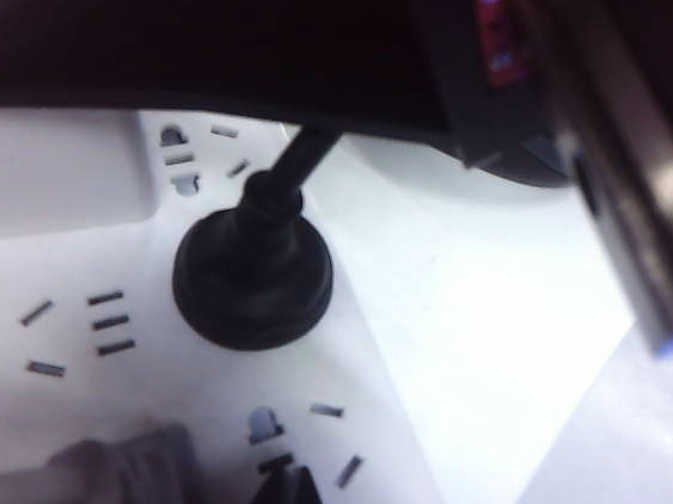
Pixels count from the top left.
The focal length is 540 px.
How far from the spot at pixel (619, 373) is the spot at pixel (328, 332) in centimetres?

9.9 cm.

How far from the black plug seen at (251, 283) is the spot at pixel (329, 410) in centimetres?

3.5 cm.

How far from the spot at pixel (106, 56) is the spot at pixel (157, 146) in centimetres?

8.5 cm.

